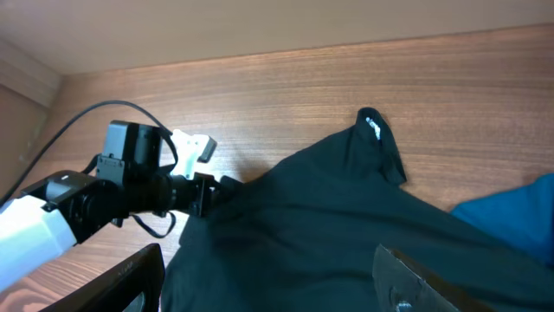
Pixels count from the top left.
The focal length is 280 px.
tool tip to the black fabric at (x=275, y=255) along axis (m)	0.286
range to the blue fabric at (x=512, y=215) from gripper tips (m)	0.440
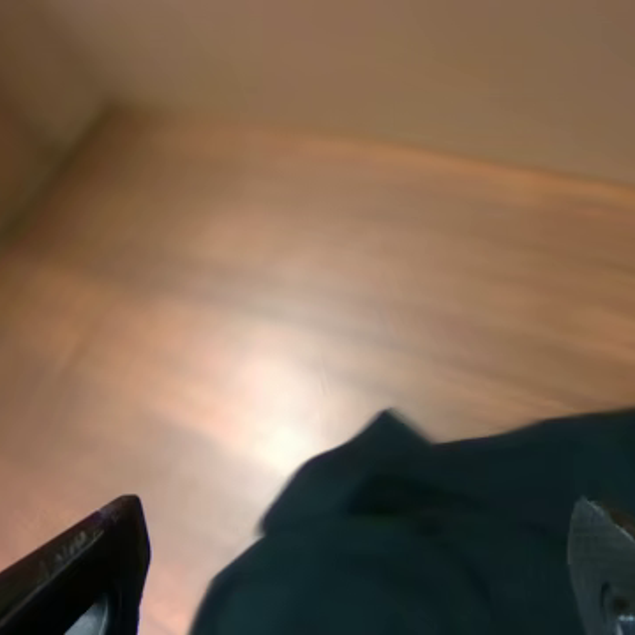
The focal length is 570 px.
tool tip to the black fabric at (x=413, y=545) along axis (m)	0.262
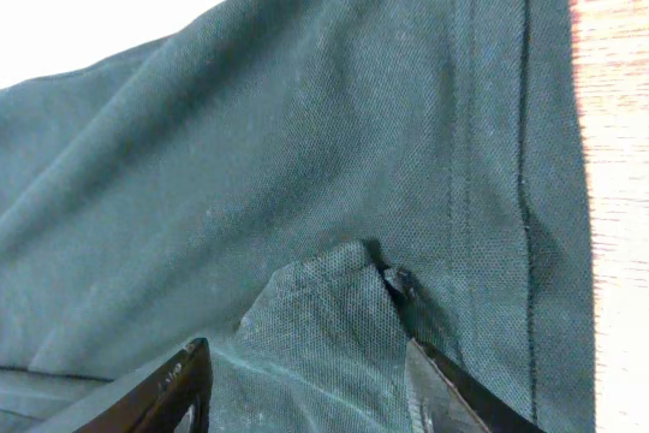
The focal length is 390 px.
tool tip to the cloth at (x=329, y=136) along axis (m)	0.065
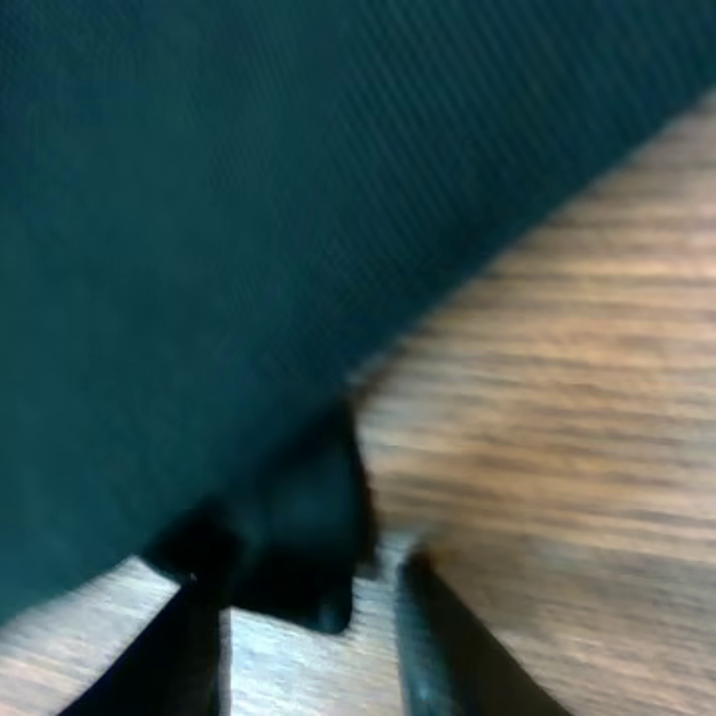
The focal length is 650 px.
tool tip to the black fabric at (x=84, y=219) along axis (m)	0.008
